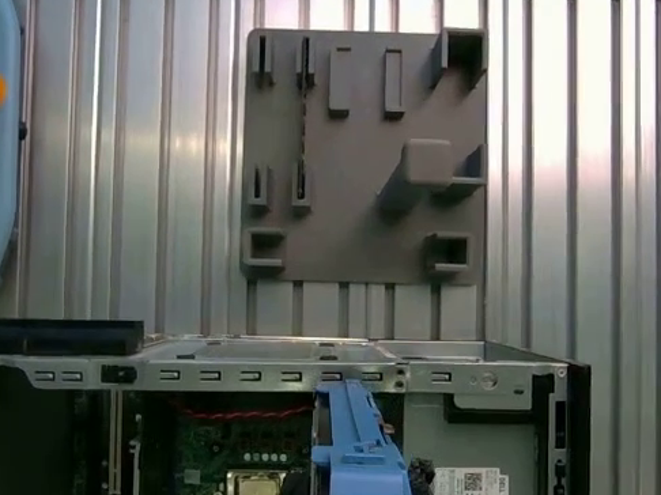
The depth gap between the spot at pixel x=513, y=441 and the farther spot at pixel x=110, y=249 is 15.8 cm.
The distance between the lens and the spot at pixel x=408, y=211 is 46.5 cm.
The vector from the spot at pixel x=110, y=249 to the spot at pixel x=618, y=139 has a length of 45.3 cm.
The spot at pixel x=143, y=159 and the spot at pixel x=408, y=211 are 23.3 cm apart.
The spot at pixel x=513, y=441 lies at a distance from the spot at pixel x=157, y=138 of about 36.8 cm.
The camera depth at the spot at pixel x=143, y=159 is 46.9 cm.
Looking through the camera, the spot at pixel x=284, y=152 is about 46.4 cm away.
